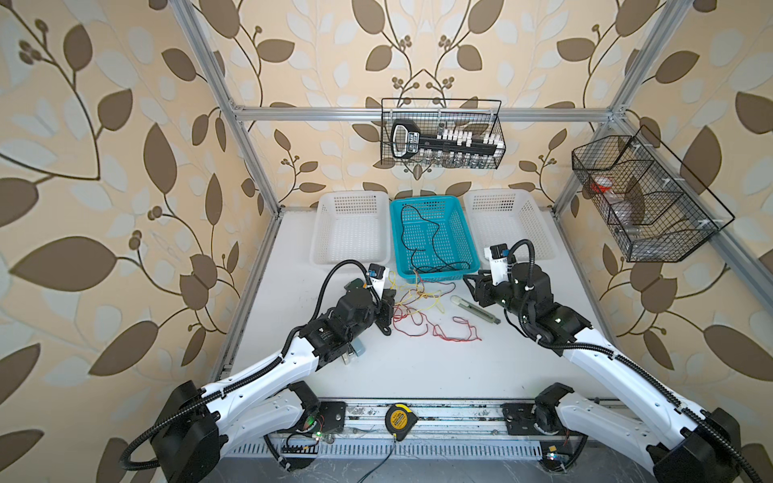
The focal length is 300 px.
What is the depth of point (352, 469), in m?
0.690
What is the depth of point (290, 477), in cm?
68.0
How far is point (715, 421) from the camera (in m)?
0.398
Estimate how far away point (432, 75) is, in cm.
86.1
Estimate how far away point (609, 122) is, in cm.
92.3
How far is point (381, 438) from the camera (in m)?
0.725
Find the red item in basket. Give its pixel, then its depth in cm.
(603, 184), 81.9 cm
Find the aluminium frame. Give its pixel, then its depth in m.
(753, 261), 0.560 m
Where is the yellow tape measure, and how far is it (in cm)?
(399, 418), 72.5 cm
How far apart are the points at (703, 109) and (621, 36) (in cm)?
28.0
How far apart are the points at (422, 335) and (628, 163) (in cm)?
77.3
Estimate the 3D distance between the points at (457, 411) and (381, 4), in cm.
104.6
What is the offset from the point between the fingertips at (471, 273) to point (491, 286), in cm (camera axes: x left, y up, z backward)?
-2.2, -2.0, 10.0
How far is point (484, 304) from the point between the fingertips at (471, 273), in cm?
11.0
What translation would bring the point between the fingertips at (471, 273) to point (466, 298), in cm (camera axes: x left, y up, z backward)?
-2.8, -10.2, -18.2
